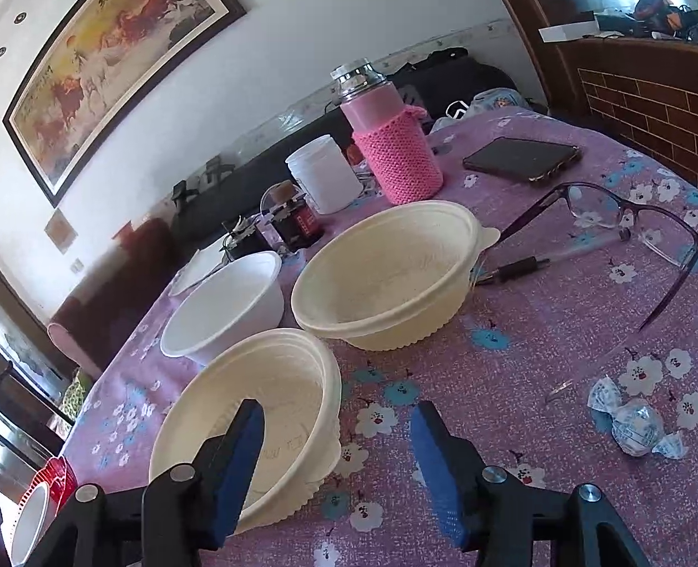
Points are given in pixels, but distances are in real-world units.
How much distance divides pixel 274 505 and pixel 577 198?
299 millimetres

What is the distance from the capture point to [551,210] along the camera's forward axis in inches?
10.16

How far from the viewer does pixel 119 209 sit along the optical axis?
185.9 cm

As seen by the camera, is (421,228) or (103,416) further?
(103,416)

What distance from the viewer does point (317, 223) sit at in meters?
0.470

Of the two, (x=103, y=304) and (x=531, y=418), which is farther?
(x=103, y=304)

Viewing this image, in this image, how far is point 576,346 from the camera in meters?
0.156

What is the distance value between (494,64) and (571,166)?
60.42 inches

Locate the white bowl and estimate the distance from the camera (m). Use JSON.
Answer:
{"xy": [224, 307], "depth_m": 0.373}

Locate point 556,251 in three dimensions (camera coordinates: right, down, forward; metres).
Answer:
(0.154, -0.027, 0.220)

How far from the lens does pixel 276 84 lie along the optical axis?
59.03 inches

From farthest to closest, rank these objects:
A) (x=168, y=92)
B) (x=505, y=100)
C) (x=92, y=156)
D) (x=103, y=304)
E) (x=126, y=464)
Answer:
(x=92, y=156) > (x=168, y=92) > (x=103, y=304) > (x=505, y=100) > (x=126, y=464)

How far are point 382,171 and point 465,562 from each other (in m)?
0.379

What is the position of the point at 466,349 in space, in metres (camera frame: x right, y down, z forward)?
(0.072, 0.039, 0.196)

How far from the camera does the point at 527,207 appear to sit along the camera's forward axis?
0.899 ft

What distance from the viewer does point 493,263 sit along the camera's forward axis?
246 mm

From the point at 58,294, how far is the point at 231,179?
2.216 metres

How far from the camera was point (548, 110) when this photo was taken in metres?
1.053
